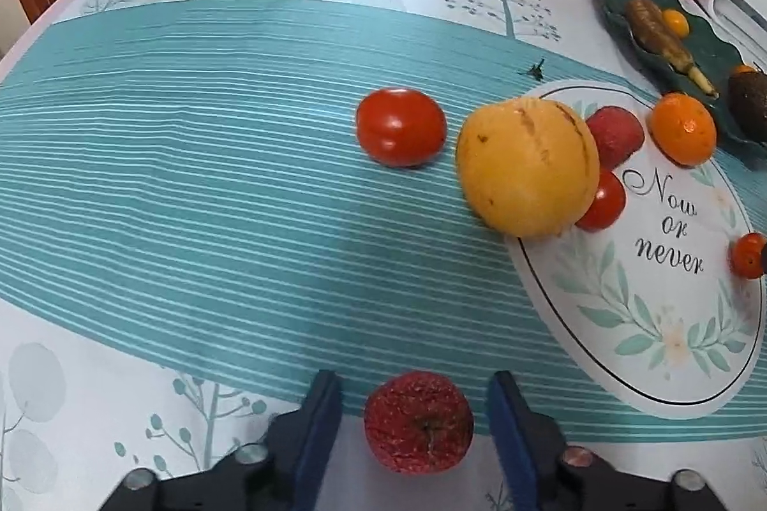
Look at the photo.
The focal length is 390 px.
Suppose the robot wants the plate at <646, 303> to leave its view as fast as possible. Should it rotate the camera left or right? Answer: left
After rotating the frame by 180°, which direction from the wrinkled dark red fruit at <419, 424>, left or right, would you look to find the big orange at <682, 127>? Answer: left
Suppose a laser rangefinder on the camera measures both. Which reflection returns later, the big orange at <682, 127> or the wrinkled dark red fruit at <419, 424>? Answer: the big orange
If the wrinkled dark red fruit at <419, 424> and the big orange at <682, 127> were packed into a tray keeping their left-to-right order from the photo, which end would the wrinkled dark red fruit at <419, 424> go in, left or right? Answer: left
Suppose I mirror this picture across its vertical axis. Would the plate at <646, 303> then appear on the right or left? Answer: left
